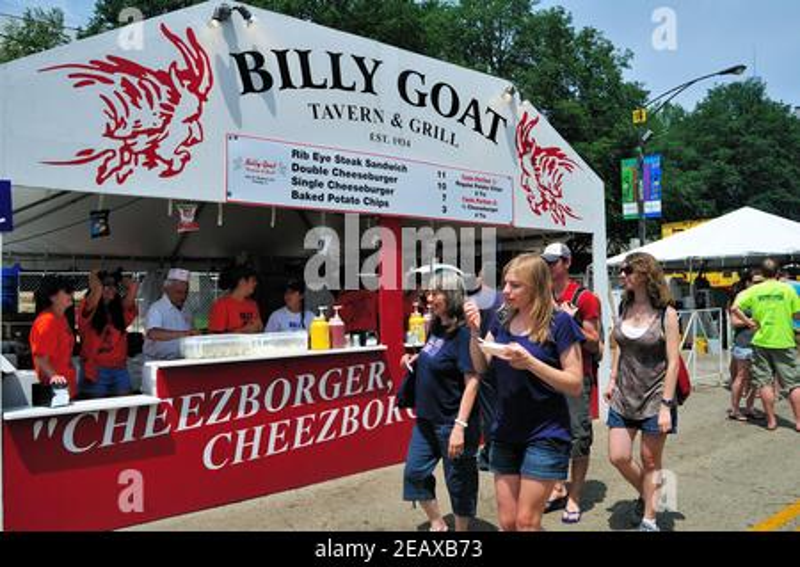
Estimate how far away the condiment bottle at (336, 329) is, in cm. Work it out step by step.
Opposite edges: (335, 305), (339, 348)
Physical span ≈ 39.1 cm
Span in the image = √((339 − 335)² + (348 − 305)²) = 43 px
Focal length ≈ 660 px
Depth = focal length × physical span / span in the image = 660 × 39.1 / 43 = 600.1 cm
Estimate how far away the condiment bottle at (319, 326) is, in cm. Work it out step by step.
Opposite edges: (320, 307), (322, 350)
Physical span ≈ 38.3 cm
Span in the image = √((322 − 320)² + (350 − 307)²) = 43 px
Depth = focal length × physical span / span in the image = 660 × 38.3 / 43 = 587.9 cm
